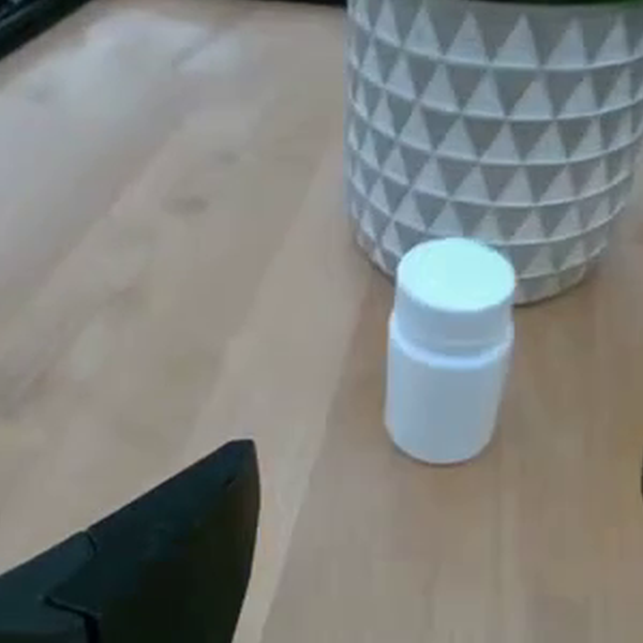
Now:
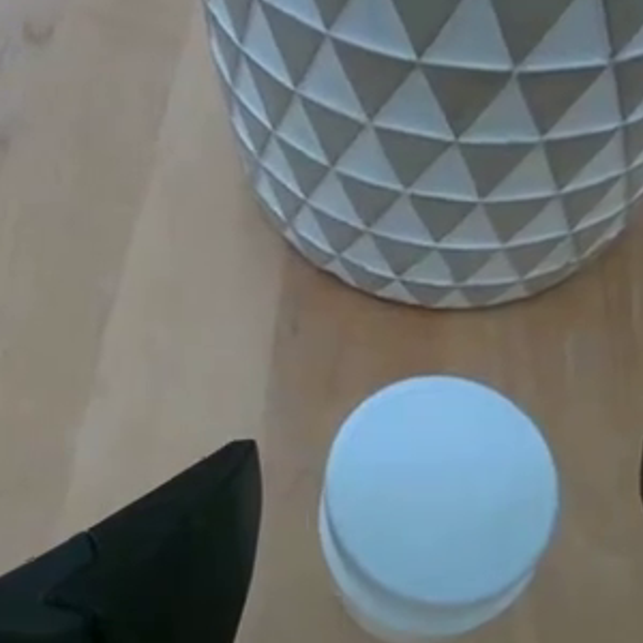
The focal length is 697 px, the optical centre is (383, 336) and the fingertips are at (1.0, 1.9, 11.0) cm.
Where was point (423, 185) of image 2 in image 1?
[459, 193]
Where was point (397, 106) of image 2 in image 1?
[448, 143]
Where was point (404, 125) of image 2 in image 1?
[450, 155]
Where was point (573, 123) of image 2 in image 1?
[539, 155]
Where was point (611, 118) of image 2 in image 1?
[561, 156]
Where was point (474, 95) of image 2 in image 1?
[487, 134]
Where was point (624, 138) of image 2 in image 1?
[571, 172]
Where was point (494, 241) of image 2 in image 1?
[500, 238]
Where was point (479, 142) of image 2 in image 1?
[489, 164]
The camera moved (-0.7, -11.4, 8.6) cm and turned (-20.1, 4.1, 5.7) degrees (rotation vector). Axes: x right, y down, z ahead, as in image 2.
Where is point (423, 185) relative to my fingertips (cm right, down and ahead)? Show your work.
In image 1: (459, 193)
Lens distortion: small
Without the rotation = (459, 193) rotated by (20.1, -4.1, -5.7) degrees = (386, -98)
Shift in y = -98 - 185 = -283 px
Pixels from centre = -98 - 336 = -434 px
Depth = (focal length * move down - pixels from centre * move ahead) / shift = (697 * (-11.4) - (-434) * 8.6) / (-283) = (-7945.8 - (-3732.4)) / (-283) = -4213.4 / (-283) = 14.9 cm
Right of the camera = (x - centre x) * depth / focal length = (423 - 383) * 14.9 / 697 = 0.9 cm
Down from the camera = (y - centre y) * depth / focal length = (185 - 336) * 14.9 / 697 = -3.2 cm
From the fingertips = (right, down, depth) - fingertips = (0.9, -3.2, 14.9) - (1.0, 1.9, 11.0) = (-0.1, -5.1, 3.9) cm
Would closing now pinch that exact spot? no
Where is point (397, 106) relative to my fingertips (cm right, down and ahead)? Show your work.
In image 1: (448, 143)
Lens distortion: small
Without the rotation = (448, 143) rotated by (20.1, -4.1, -5.7) degrees = (368, -165)
Shift in y = -165 - 106 = -271 px
Pixels from centre = -165 - 336 = -501 px
Depth = (focal length * move down - pixels from centre * move ahead) / shift = (697 * (-11.4) - (-501) * 8.6) / (-271) = (-7945.8 - (-4308.6)) / (-271) = -3637.2 / (-271) = 13.4 cm
Right of the camera = (x - centre x) * depth / focal length = (397 - 383) * 13.4 / 697 = 0.3 cm
Down from the camera = (y - centre y) * depth / focal length = (106 - 336) * 13.4 / 697 = -4.4 cm
From the fingertips = (right, down, depth) - fingertips = (0.3, -4.4, 13.4) - (1.0, 1.9, 11.0) = (-0.7, -6.3, 2.4) cm
Would closing now pinch that exact spot? no
